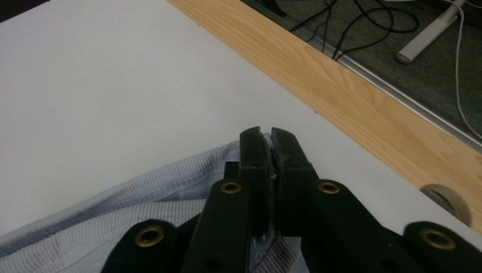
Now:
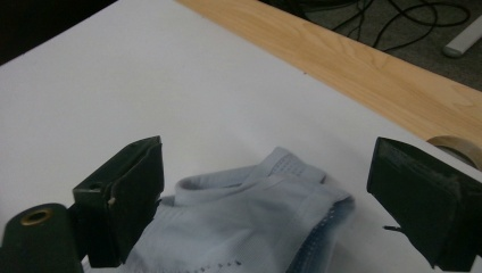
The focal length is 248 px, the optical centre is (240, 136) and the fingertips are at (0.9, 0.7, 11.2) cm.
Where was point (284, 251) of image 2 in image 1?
out of view
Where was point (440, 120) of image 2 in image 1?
[430, 167]
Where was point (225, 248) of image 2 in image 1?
out of view
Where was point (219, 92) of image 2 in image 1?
[226, 125]
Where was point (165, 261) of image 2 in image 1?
out of view
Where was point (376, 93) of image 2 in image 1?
[376, 135]
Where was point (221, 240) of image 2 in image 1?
out of view
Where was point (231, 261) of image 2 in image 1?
out of view
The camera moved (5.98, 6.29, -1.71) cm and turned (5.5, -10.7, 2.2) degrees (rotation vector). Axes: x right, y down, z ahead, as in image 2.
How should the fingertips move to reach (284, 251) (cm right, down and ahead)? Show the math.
Same point in image 1: out of view, so can't triangulate
Estimated depth ≈ 14.4 cm
Right of the camera = (x − centre x) × depth / focal length = (284 − 240) × 14.4 / 248 = 2.6 cm
Down from the camera = (y − centre y) × depth / focal length = (251 − 136) × 14.4 / 248 = 6.7 cm
From the fingertips = (right, down, depth) − fingertips = (2.6, 6.7, 14.4) − (0.9, 0.7, 11.2) = (1.7, 6.0, 3.2) cm
Between the fingers? no
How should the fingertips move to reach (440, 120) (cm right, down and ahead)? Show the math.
Same point in image 1: (430, 167)
Lens distortion: small
With the camera's turn undone = (430, 167) rotated by (-5.5, 10.7, -2.2) degrees = (523, 190)
Shift in x = 523 − 440 = 83 px
Pixels from centre = 523 − 240 = 283 px
Depth = (focal length × move right − pixels from centre × move ahead) / shift = (248 × 5.98 − 283 × (-1.71)) / 83 = (1483.04 − (-483.93)) / 83 = 1966.97 / 83 = 23.7 cm
Right of the camera ≈ 19.3 cm
Down from the camera ≈ -1.6 cm
From the fingertips = (right, down, depth) − fingertips = (19.3, -1.6, 23.7) − (0.9, 0.7, 11.2) = (18.4, -2.3, 12.5) cm
Between the fingers? no
